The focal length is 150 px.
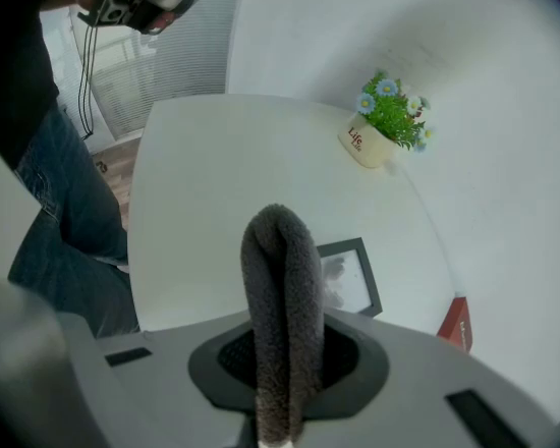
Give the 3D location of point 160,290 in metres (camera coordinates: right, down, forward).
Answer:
(-0.128, 0.069, 0.134)

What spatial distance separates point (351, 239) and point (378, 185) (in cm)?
17.0

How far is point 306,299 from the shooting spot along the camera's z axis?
6.4 cm

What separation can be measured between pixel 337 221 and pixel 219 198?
0.551ft

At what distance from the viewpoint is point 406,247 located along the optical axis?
0.240 m

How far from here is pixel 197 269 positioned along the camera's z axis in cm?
15.2

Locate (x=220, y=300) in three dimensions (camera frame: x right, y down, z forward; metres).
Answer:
(-0.063, 0.079, 0.146)

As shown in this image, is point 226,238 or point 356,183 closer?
point 226,238

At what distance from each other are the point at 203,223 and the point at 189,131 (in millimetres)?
173

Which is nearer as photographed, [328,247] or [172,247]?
[172,247]

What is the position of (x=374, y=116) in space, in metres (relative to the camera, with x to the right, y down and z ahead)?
(0.171, -0.203, 0.224)

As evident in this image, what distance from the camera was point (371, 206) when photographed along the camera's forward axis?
25.3 centimetres

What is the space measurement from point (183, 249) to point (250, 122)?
24.8cm

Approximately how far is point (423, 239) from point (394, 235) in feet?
0.369

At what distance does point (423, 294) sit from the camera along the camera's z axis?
0.687 ft

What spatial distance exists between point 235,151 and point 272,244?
202mm

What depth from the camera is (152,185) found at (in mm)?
173

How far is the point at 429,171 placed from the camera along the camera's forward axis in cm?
28.6

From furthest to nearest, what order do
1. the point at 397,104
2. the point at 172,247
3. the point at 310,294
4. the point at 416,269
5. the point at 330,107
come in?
the point at 330,107 → the point at 416,269 → the point at 397,104 → the point at 172,247 → the point at 310,294

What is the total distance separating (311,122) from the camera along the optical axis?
311 millimetres

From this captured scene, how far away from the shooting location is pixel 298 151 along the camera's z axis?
0.259 metres

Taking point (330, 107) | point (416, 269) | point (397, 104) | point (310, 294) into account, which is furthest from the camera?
point (330, 107)

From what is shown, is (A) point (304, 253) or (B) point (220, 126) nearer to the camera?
(A) point (304, 253)
